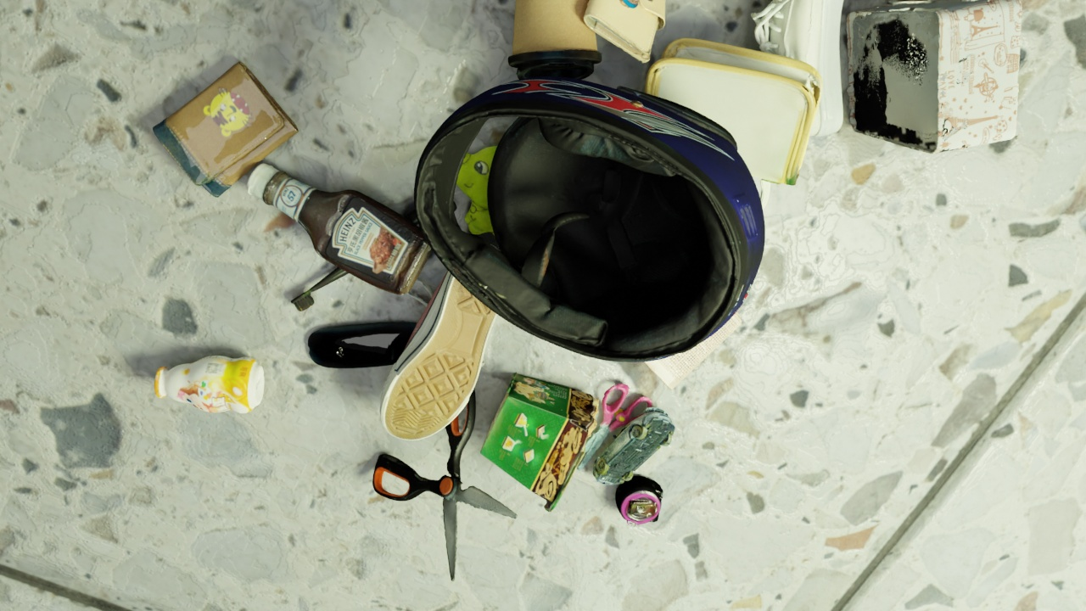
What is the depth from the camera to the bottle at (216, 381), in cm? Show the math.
Edges: (154, 383), (265, 385)
True span parallel to the image plane ≈ 12.3 cm
Apparent span = √((265 - 154)² + (385 - 383)²) = 111 px
Focal length ≈ 780 px
Distance from the camera = focal length × true span / apparent span = 780 × 12.3 / 111 = 86.4 cm
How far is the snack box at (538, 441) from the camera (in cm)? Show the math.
Edges: (593, 397), (545, 507)
True span parallel to the image plane ≈ 13.9 cm
Apparent span = √((593 - 545)² + (507 - 397)²) = 120 px
Distance from the camera = focal length × true span / apparent span = 780 × 13.9 / 120 = 90.3 cm
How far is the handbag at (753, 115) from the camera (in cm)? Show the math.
Edges: (667, 46), (799, 171)
True span parallel to the image plane ≈ 18.7 cm
Apparent span = √((799 - 667)² + (171 - 46)²) = 182 px
Distance from the camera = focal length × true span / apparent span = 780 × 18.7 / 182 = 80.1 cm
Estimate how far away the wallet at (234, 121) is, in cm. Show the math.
Edges: (180, 166), (269, 93)
True span parallel to the image plane ≈ 11.6 cm
Apparent span = √((269 - 180)² + (166 - 93)²) = 115 px
Distance from the camera = focal length × true span / apparent span = 780 × 11.6 / 115 = 78.7 cm
